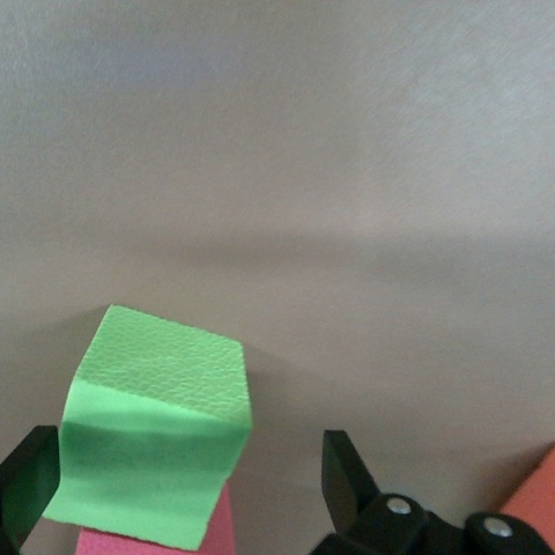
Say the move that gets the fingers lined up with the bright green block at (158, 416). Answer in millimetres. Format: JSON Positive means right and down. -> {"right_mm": -9, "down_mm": -22}
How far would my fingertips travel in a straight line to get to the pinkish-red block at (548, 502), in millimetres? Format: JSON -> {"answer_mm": 184}
